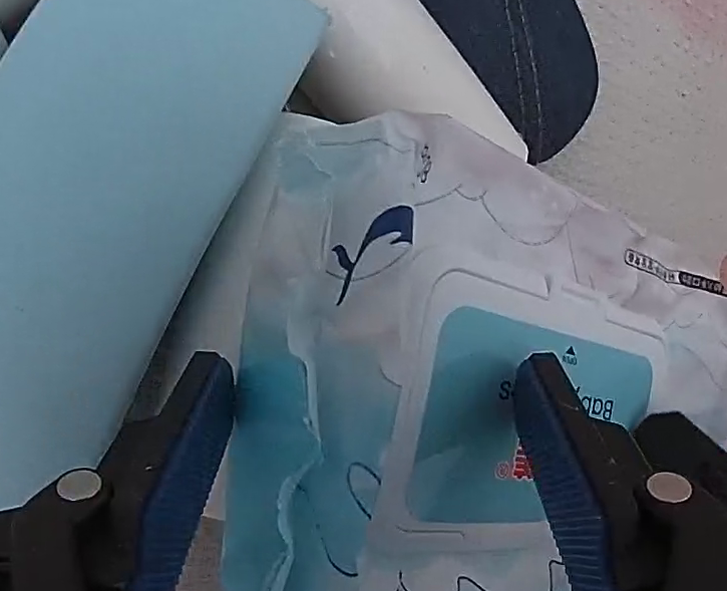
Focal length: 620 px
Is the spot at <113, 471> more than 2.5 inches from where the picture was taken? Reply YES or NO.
YES.

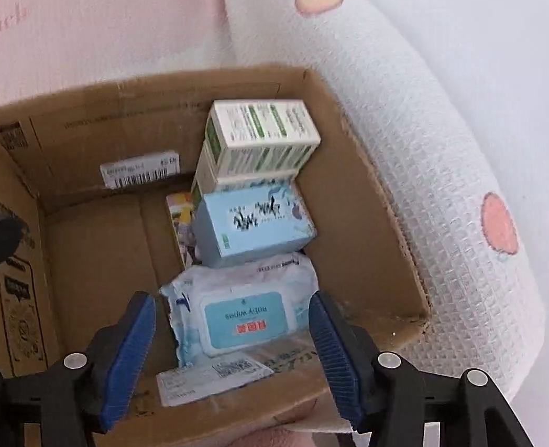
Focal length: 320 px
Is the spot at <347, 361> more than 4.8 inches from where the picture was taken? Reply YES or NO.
NO.

